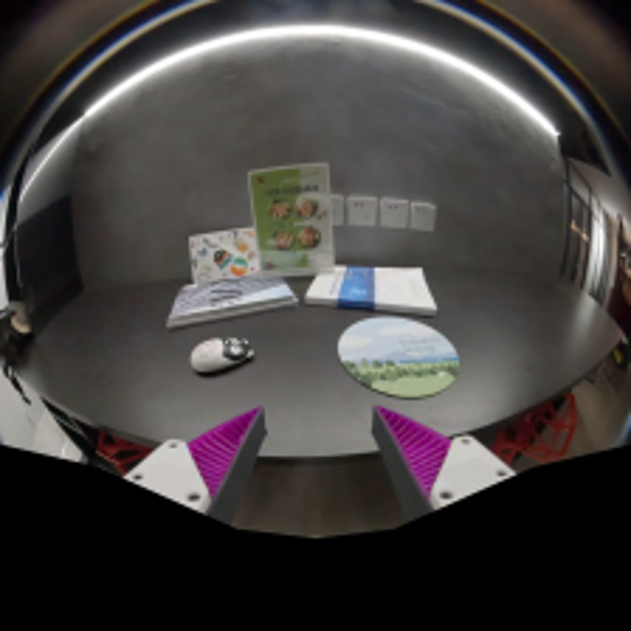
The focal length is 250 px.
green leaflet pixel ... (288, 207)
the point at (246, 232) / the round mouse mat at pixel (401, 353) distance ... 55.6 centimetres
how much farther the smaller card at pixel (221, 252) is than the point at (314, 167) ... 12.9 centimetres
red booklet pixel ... not visible
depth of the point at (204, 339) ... 44.3 centimetres
